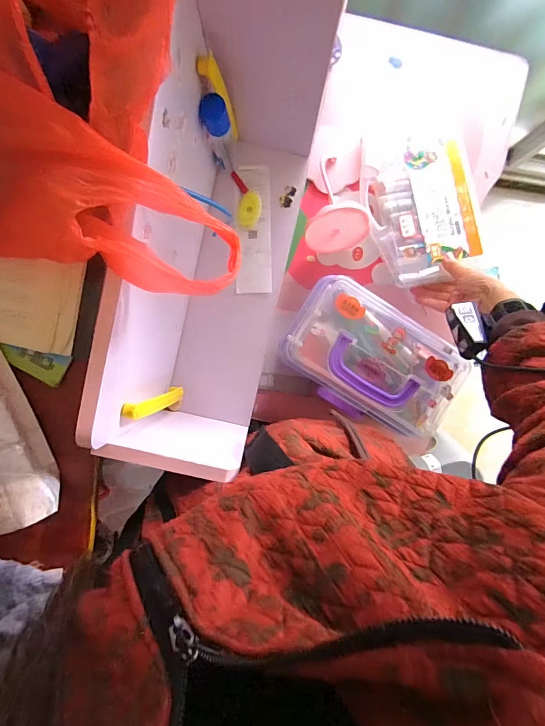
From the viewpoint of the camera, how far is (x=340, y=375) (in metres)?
0.49

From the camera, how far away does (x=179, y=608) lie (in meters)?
0.15

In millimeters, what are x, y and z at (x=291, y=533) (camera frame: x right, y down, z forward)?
(10, 89, 185)

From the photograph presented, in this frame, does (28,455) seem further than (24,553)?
No

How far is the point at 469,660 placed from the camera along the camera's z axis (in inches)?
3.85

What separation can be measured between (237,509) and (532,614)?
13.6 cm

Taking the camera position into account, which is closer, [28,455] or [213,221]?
[213,221]

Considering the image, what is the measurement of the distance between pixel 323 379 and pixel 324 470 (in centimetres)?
29.0

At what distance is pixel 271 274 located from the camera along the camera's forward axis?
483 mm

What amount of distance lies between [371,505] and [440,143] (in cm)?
60.2

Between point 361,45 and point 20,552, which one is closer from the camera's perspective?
point 20,552

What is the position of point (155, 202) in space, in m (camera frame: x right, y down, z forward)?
(-0.076, -0.104, 0.230)

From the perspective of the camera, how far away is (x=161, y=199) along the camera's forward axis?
23.0 centimetres

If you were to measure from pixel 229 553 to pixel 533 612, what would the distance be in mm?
128

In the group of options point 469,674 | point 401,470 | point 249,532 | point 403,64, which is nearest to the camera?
point 469,674

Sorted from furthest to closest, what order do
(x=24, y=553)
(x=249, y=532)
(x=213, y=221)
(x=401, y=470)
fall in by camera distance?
(x=24, y=553) → (x=213, y=221) → (x=401, y=470) → (x=249, y=532)

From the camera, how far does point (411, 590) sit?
0.479 feet

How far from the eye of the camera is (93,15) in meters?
0.21

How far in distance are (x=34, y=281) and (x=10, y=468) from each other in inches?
6.38

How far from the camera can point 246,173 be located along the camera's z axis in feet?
1.56

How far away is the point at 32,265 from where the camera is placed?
303 millimetres

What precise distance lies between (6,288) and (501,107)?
78.6 centimetres

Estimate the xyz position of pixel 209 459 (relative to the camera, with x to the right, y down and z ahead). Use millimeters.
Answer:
(-58, 89, 328)
